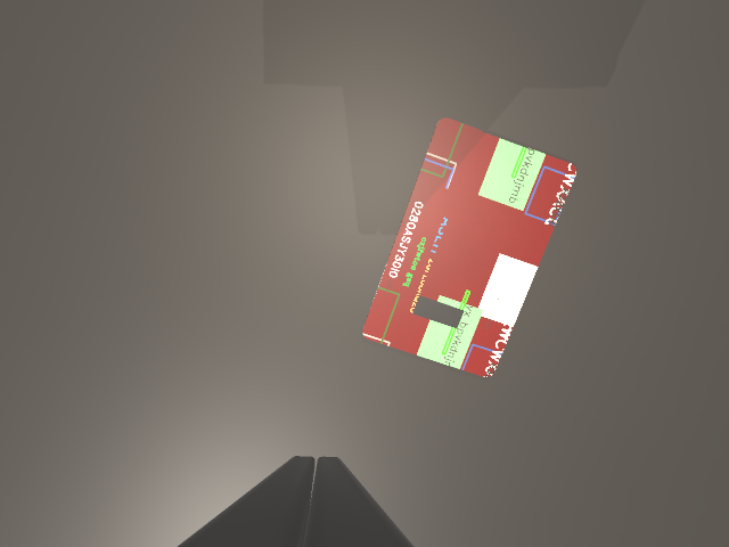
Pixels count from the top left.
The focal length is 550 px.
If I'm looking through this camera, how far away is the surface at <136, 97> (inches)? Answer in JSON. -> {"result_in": 7.4}
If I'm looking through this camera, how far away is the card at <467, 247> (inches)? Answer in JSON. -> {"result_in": 8.0}
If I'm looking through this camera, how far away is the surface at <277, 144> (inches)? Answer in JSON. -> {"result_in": 7.6}
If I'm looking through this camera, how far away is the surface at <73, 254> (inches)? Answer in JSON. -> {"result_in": 7.8}
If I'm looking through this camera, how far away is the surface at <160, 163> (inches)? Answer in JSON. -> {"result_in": 7.6}
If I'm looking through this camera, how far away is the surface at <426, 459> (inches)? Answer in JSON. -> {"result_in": 8.6}
